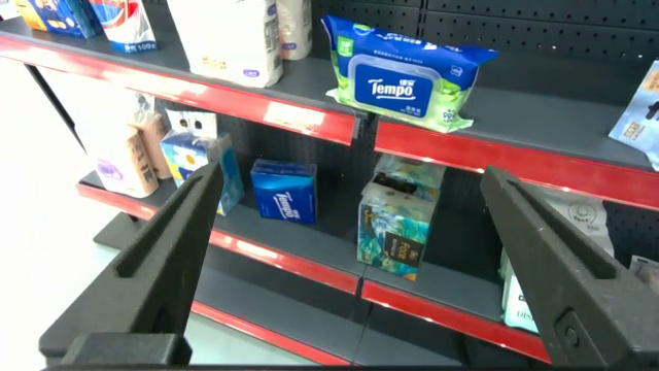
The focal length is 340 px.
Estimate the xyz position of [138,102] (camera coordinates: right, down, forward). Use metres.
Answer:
(-0.491, -0.227, 0.864)

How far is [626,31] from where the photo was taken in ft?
1.737

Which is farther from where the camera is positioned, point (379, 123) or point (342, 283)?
point (342, 283)

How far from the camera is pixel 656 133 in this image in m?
0.371

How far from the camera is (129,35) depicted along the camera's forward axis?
0.610 m

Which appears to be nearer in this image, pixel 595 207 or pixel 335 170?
pixel 595 207

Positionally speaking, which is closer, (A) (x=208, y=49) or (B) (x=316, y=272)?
(A) (x=208, y=49)

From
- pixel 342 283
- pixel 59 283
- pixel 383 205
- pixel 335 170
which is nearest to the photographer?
pixel 383 205

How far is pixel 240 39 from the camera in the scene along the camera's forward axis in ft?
1.546

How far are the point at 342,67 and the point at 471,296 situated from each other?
54.1 cm

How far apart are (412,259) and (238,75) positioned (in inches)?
18.33

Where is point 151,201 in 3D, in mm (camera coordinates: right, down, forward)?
(-530, 34, 1006)

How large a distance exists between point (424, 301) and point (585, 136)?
1.399 ft

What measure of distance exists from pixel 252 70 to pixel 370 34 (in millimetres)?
190

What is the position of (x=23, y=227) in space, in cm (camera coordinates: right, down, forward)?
(-127.4, 15.4, 139.1)

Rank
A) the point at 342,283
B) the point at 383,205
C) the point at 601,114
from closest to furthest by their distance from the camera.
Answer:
the point at 601,114 → the point at 383,205 → the point at 342,283

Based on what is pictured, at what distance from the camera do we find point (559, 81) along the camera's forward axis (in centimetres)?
51.6

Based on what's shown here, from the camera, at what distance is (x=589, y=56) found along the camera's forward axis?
0.566 m

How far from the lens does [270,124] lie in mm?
507

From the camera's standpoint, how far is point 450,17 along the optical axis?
611 millimetres

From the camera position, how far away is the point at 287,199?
819mm

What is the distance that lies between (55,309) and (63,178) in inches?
22.92

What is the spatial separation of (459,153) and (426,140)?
0.044 metres
